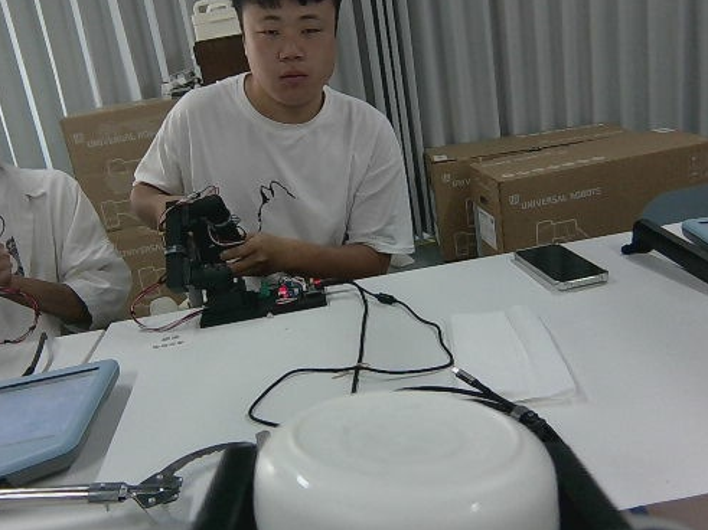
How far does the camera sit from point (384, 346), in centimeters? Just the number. 88.8
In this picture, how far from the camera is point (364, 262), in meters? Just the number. 1.398
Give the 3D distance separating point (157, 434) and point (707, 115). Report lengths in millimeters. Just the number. 3534
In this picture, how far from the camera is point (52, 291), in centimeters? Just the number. 128.0
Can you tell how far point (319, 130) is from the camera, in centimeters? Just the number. 133.9
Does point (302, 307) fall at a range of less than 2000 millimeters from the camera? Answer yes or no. yes
